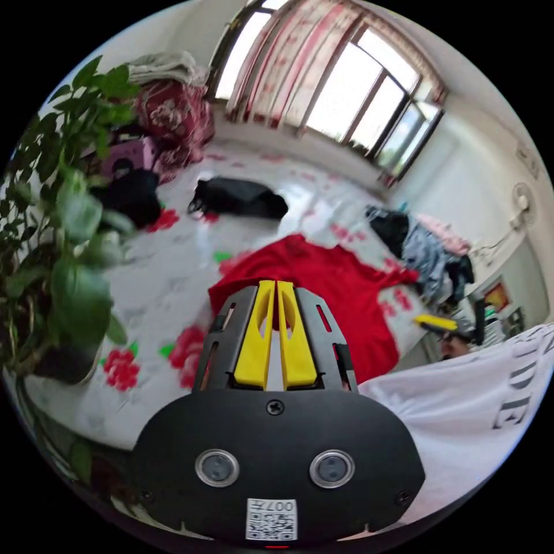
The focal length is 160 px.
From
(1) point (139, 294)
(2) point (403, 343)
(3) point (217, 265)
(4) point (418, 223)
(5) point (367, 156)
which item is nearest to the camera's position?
(1) point (139, 294)

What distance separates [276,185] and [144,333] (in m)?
0.82

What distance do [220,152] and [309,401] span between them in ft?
4.37

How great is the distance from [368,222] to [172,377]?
1179 millimetres

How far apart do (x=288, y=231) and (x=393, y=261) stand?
61.2cm

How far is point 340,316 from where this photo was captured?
38.4cm

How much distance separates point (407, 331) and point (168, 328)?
688 millimetres

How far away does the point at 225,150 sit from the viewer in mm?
936

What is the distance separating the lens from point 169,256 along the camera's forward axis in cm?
31.5

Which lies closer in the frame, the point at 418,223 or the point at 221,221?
the point at 221,221

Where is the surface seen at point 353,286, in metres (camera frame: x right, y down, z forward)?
(0.229, 0.015, 0.465)

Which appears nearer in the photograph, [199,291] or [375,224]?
[199,291]

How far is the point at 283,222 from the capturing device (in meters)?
0.55

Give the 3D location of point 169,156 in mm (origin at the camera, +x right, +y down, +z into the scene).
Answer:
(-455, -521, 457)

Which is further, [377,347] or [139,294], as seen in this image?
[377,347]

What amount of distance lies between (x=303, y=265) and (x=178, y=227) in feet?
1.17

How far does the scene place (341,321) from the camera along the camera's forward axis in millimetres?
376

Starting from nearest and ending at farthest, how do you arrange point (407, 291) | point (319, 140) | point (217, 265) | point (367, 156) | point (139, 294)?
point (139, 294)
point (217, 265)
point (407, 291)
point (319, 140)
point (367, 156)

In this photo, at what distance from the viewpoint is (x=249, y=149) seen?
1.10 metres

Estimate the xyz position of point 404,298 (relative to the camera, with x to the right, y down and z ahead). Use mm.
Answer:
(540, 71, 566)

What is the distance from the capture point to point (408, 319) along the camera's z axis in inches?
19.31

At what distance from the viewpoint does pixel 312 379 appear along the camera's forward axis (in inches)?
2.37

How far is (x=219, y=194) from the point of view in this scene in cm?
44.0
